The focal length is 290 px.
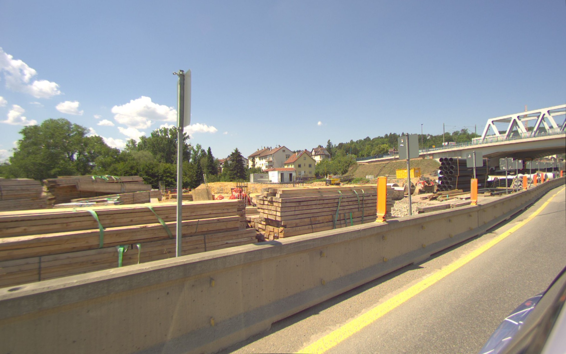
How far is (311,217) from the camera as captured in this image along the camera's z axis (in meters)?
8.28

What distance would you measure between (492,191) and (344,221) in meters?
19.4

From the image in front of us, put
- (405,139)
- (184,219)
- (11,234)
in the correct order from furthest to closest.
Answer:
1. (405,139)
2. (184,219)
3. (11,234)

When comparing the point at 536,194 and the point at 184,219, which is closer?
the point at 184,219

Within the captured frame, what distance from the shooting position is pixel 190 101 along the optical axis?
270 centimetres

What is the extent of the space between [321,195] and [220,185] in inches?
1416

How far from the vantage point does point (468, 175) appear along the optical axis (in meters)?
22.9

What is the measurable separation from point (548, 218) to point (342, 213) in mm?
8087

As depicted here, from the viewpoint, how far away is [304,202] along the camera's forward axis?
26.6 feet

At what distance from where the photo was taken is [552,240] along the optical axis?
697 centimetres

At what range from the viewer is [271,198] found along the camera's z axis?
8021mm

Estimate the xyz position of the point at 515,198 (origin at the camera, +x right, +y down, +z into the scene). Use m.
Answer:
(9.17, 0.95, 11.35)

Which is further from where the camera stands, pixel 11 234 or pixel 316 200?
pixel 316 200

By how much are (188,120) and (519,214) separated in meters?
14.0

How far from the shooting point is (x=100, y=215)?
16.6 feet

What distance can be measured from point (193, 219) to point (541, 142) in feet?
250

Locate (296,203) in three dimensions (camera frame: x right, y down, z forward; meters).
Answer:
(0.47, 0.78, 7.95)

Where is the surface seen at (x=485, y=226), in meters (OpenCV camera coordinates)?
(5.74, 1.42, 8.13)

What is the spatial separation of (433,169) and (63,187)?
81220mm

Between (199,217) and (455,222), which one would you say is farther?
(455,222)

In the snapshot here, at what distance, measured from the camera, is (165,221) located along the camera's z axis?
5.67m

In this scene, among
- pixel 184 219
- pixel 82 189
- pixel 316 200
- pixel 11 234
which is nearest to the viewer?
pixel 11 234

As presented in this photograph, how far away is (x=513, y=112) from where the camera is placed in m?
79.0
